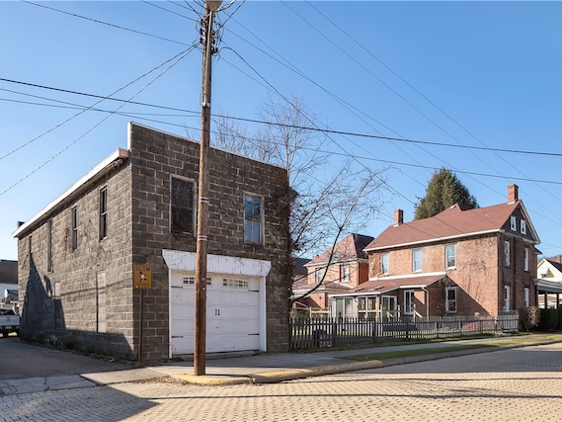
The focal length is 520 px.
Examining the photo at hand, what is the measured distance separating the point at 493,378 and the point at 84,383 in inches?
365

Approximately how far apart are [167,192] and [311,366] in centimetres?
625

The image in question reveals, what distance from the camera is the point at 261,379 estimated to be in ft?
37.7

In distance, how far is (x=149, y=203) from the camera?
14.4m

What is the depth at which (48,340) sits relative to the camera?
2081 centimetres

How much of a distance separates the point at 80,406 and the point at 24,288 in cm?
1933

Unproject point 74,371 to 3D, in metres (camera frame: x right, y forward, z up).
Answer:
(-5.06, 12.92, -3.93)

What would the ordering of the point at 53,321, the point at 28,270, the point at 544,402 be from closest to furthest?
the point at 544,402, the point at 53,321, the point at 28,270

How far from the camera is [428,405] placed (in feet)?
29.2

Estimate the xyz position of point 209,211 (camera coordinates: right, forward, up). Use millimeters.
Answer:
(-2144, 15793, -1)

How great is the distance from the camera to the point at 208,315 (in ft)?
50.8

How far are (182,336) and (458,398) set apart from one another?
7908mm

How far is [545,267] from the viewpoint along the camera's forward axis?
7041 cm

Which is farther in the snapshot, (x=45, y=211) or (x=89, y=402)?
(x=45, y=211)

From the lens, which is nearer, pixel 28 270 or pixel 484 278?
pixel 28 270

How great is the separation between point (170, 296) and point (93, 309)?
136 inches

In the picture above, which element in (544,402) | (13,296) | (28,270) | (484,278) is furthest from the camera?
(13,296)

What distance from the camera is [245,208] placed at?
1711 cm

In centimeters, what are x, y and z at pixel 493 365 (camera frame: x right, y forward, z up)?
(616, 1500, -447)

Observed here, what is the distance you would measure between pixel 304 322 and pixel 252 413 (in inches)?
404

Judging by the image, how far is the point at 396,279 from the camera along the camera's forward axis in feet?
137

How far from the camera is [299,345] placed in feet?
59.7

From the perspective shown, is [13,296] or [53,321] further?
[13,296]
